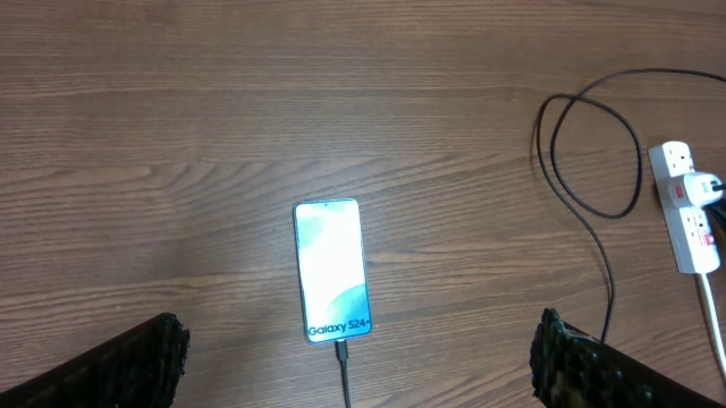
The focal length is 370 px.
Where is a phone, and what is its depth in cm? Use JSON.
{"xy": [331, 260], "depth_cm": 42.4}
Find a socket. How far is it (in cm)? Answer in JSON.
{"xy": [672, 160], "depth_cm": 57.1}
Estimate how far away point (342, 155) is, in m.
0.458
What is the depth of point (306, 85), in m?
0.461
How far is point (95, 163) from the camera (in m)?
0.385
